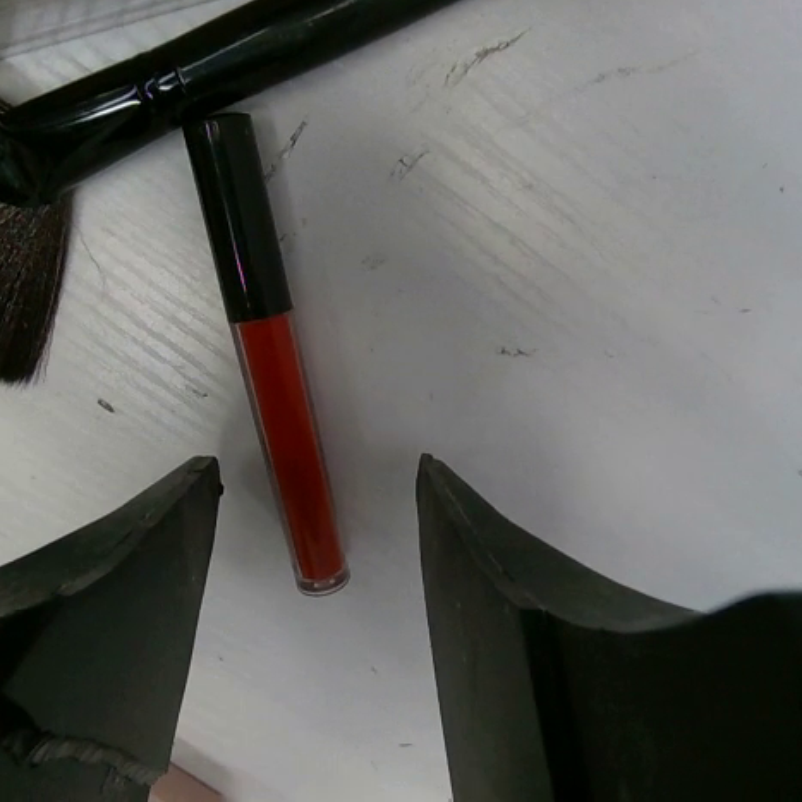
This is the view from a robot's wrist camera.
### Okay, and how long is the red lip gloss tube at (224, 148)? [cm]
10.6 cm.

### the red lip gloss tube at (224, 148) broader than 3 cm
No.

